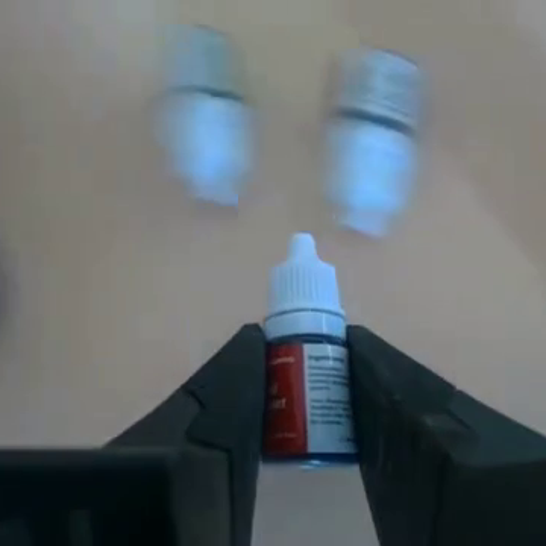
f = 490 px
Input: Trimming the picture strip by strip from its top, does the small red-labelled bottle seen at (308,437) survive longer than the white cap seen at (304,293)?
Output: yes
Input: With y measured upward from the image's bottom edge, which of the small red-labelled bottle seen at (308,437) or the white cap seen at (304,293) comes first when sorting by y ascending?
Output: the small red-labelled bottle
